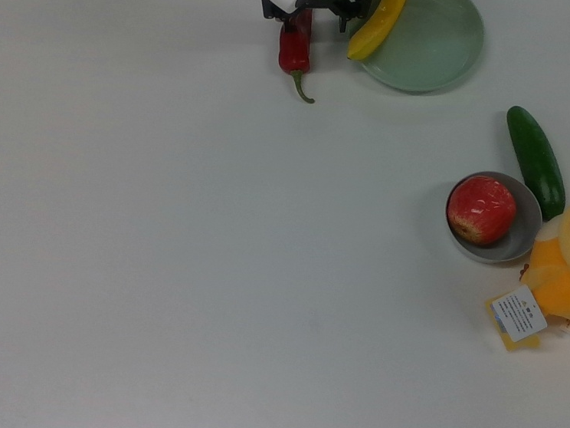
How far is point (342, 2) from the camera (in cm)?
89.7
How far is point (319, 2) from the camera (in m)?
0.827
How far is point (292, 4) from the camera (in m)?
0.748
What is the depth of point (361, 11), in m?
0.903
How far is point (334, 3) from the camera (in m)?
0.867
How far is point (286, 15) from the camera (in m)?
0.901
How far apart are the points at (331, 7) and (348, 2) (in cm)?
4.8
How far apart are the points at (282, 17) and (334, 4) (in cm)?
8.0
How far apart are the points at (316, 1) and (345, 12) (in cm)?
8.1
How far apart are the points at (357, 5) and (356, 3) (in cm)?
0.4
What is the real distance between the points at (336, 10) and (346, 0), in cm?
3.3
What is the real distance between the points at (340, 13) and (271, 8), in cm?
9.0
